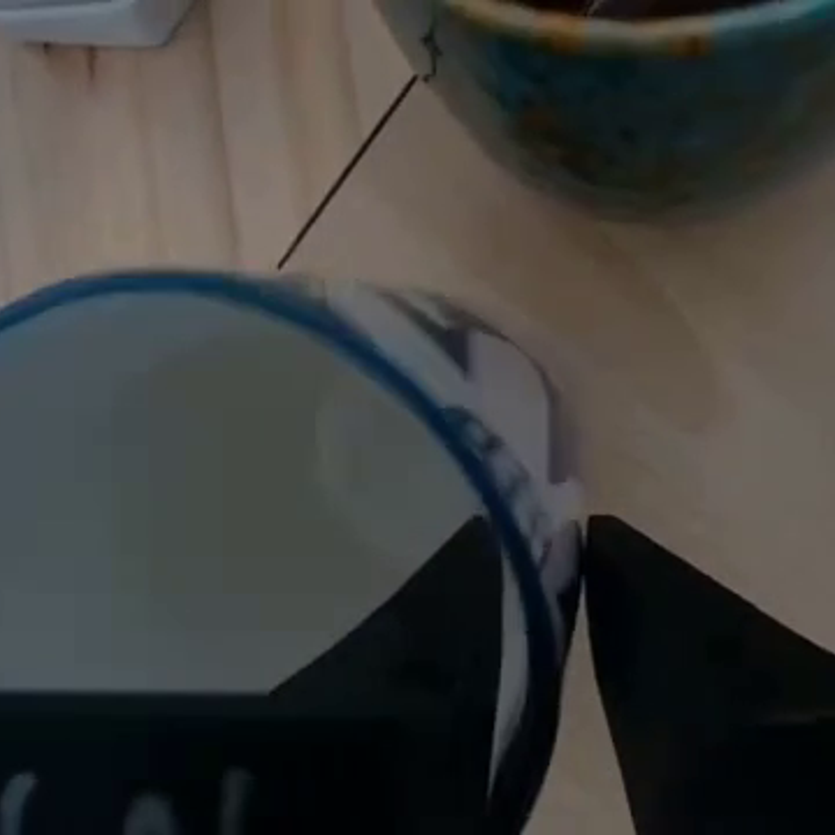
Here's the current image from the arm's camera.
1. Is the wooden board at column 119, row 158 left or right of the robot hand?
Left for the wooden board at column 119, row 158.
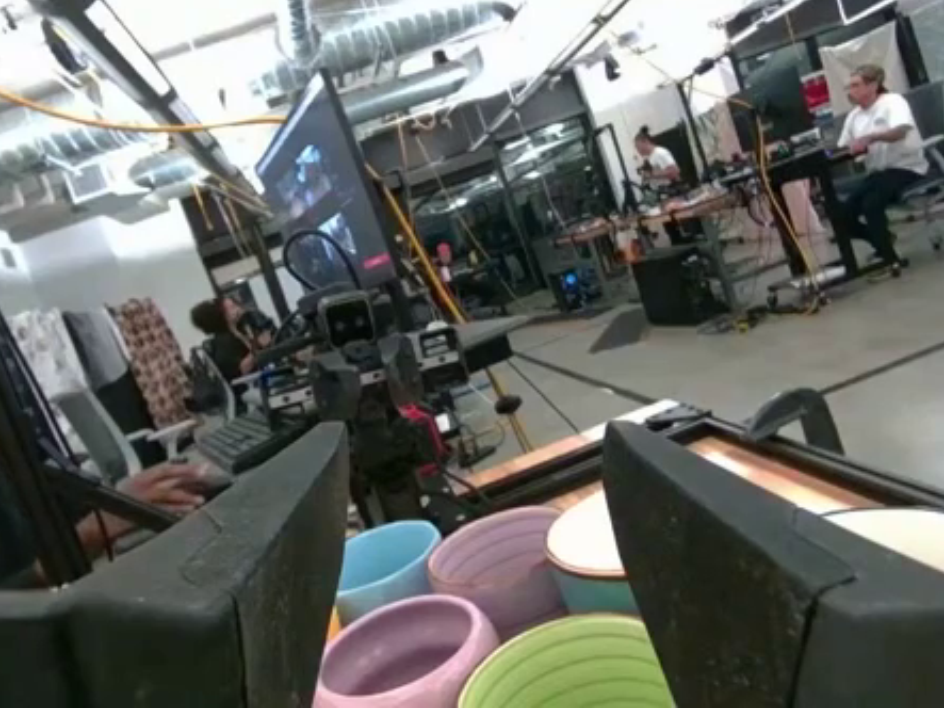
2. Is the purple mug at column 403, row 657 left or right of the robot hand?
Left for the purple mug at column 403, row 657.
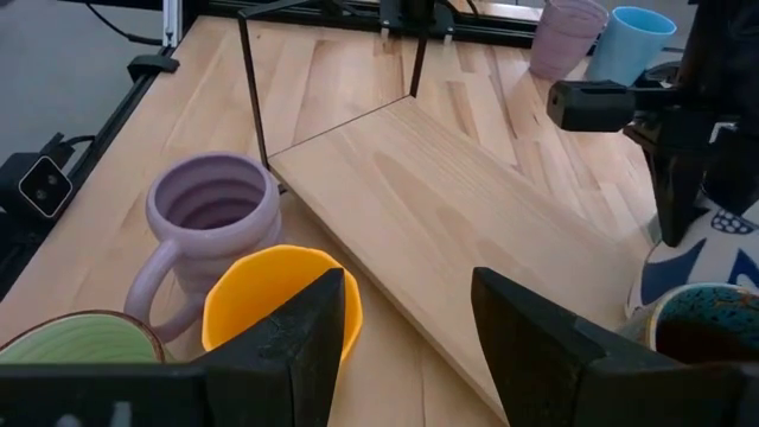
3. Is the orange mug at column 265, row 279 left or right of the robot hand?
Left for the orange mug at column 265, row 279.
